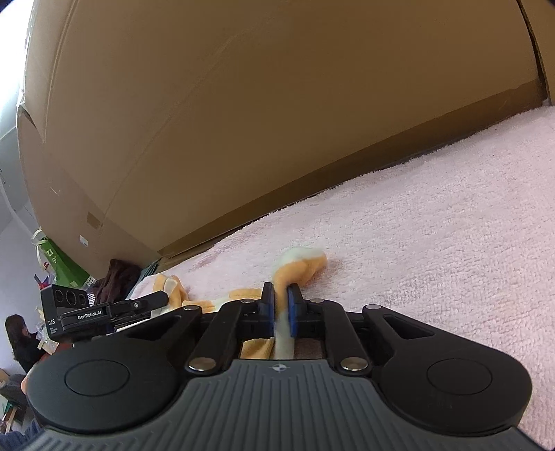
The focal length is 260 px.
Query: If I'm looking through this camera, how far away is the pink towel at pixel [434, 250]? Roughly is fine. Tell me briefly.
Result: 0.13 m, roughly.
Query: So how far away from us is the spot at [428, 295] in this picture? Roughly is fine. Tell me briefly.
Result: About 0.11 m from the camera.
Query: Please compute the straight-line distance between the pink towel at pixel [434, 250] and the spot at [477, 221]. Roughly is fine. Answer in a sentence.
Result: It comes to 0.03 m.
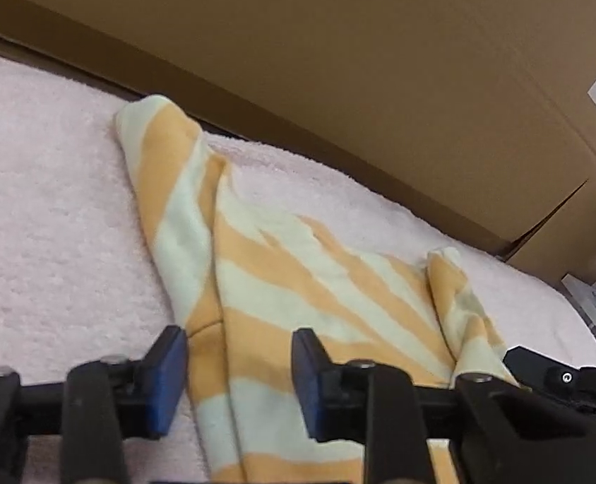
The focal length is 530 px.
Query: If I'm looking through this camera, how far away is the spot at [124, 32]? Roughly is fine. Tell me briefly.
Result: 0.30 m, roughly.
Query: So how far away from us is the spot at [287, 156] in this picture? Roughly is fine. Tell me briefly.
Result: About 0.32 m from the camera.
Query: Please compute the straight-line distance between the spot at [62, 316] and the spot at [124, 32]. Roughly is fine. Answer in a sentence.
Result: It comes to 0.21 m.
